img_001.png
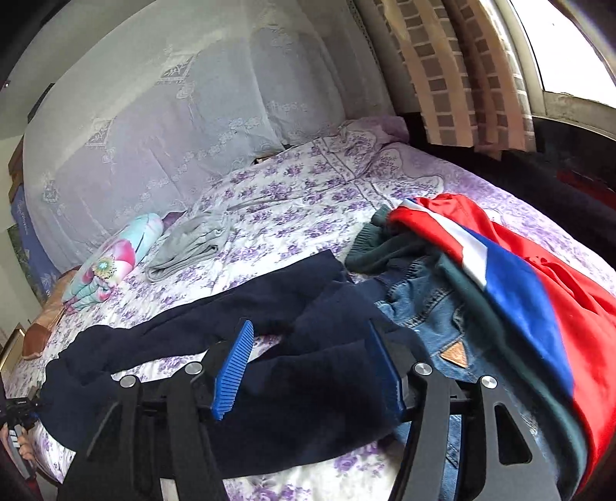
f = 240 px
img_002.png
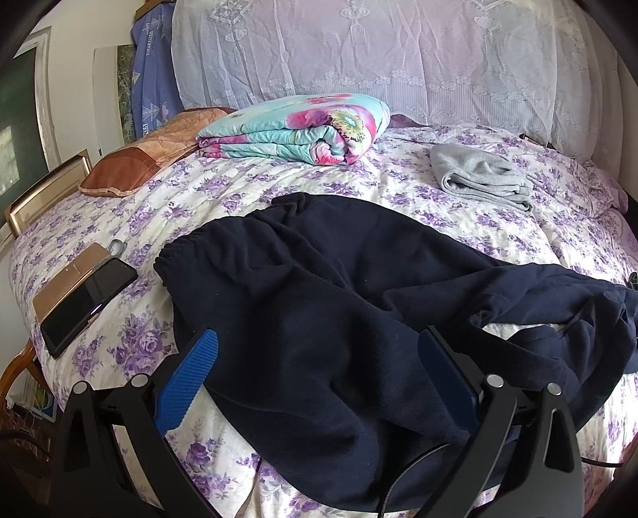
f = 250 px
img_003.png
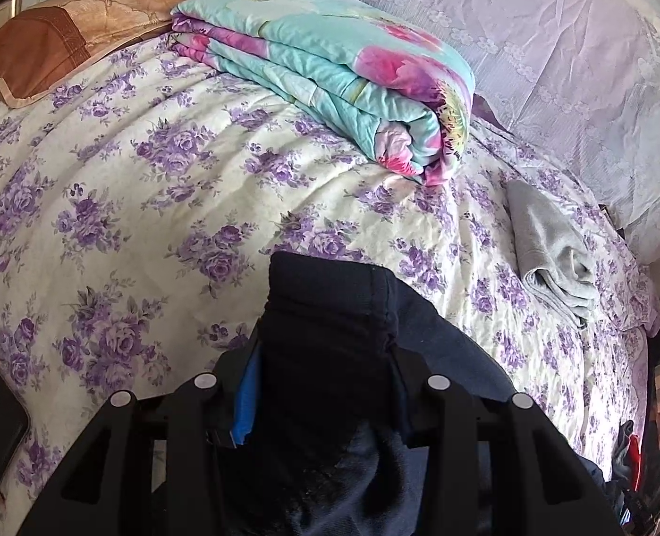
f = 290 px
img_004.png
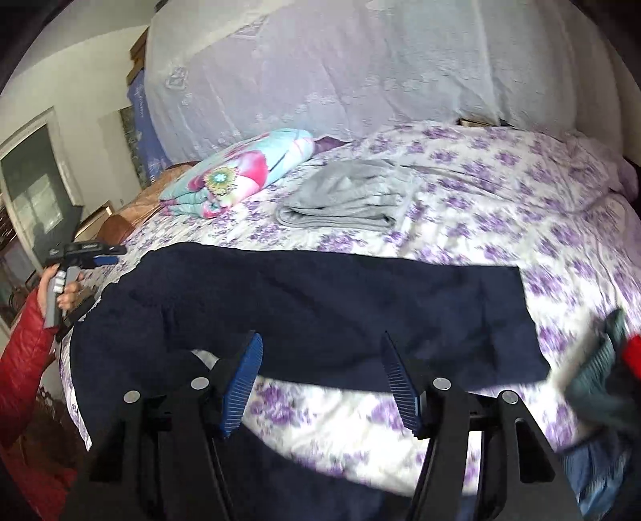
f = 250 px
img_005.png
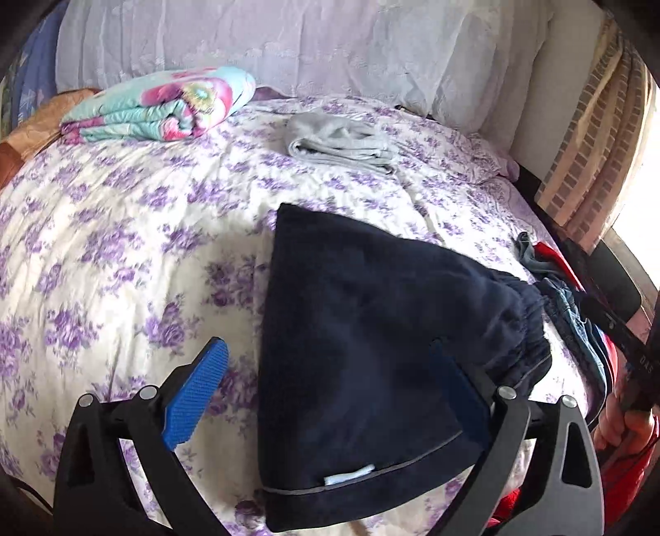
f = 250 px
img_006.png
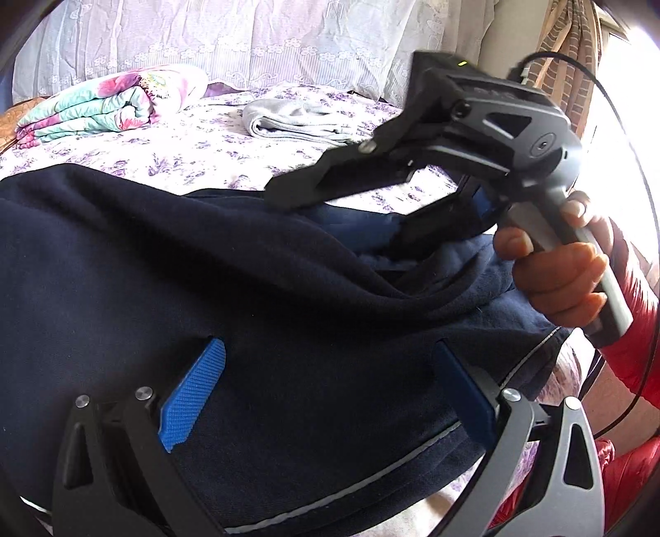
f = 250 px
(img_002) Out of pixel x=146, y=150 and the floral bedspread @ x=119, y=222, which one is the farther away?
Pixel x=146, y=150.
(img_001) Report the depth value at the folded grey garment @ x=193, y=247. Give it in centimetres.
52.3 cm.
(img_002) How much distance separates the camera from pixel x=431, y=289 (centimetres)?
20.9 cm.
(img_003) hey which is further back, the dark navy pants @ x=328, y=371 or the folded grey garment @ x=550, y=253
The folded grey garment.
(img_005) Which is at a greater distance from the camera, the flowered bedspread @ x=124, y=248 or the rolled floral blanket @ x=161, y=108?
The rolled floral blanket.
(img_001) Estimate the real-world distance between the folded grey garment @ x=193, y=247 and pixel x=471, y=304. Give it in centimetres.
55.6 cm.
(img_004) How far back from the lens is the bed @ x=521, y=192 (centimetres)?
36.3 cm.
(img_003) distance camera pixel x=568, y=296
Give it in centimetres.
33.5 cm.
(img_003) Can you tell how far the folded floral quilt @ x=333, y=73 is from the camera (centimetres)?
26.7 cm.
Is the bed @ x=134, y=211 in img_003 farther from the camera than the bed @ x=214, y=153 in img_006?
No.
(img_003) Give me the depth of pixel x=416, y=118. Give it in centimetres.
26.8 cm.
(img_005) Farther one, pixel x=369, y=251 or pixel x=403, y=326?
Pixel x=369, y=251.
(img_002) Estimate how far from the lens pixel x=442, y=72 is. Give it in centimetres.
53.0 cm.
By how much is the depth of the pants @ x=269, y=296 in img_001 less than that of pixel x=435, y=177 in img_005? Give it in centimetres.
31.2 cm.
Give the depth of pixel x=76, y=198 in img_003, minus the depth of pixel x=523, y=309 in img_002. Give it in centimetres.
-3.9 cm.
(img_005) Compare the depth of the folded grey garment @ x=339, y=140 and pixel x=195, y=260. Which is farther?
The folded grey garment @ x=339, y=140.
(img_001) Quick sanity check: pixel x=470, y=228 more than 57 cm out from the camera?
No.
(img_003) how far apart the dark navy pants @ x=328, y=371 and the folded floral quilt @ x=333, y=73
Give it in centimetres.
30.0 cm.
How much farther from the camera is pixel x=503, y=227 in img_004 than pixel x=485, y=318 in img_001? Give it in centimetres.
18.3 cm.
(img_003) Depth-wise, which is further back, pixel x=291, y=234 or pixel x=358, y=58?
Pixel x=358, y=58.
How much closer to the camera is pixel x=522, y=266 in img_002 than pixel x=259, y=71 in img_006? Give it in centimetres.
39.7 cm.
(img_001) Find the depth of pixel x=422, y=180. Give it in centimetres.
49.6 cm.
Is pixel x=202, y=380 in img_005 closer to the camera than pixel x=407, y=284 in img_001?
Yes.
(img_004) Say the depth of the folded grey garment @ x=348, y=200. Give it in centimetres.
40.0 cm.
